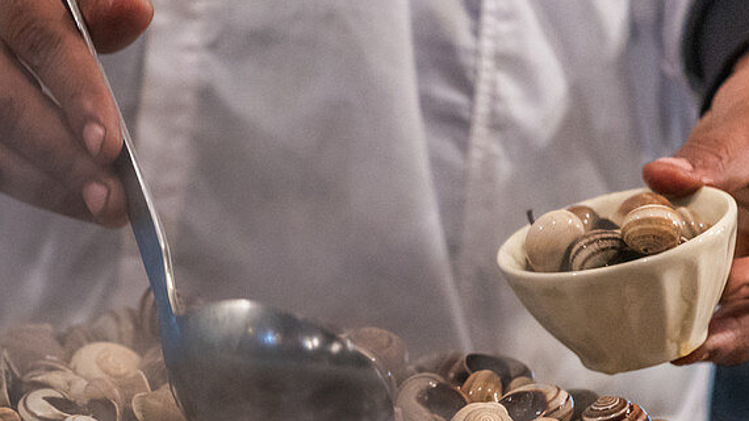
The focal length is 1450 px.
Prompt: Say which is nearer to the lens: the spot at pixel (452, 28) or the white ceramic bowl at (631, 290).
A: the white ceramic bowl at (631, 290)
B: the spot at pixel (452, 28)
Response: A: the white ceramic bowl at (631, 290)

Prompt: Camera-to-spot at pixel (355, 141) range?
A: 50.1 centimeters
B: 85.2 centimeters
Response: B: 85.2 centimeters

Prompt: the depth at the spot at pixel (364, 103)?
A: 179.4 centimeters
B: 84.4 centimeters
C: 123.1 centimeters
D: 57.9 centimeters
Response: B: 84.4 centimeters

Prompt: From the camera, how far is the spot at pixel (273, 255)?
A: 134.4 centimeters
B: 85.7 centimeters
C: 330.4 centimeters
D: 210.7 centimeters
Response: B: 85.7 centimeters

Prompt: From the white ceramic bowl at (631, 290), how far is the spot at pixel (273, 255)?
A: 30.4 centimeters
B: 107.3 centimeters
C: 46.3 centimeters
D: 70.5 centimeters
Response: A: 30.4 centimeters

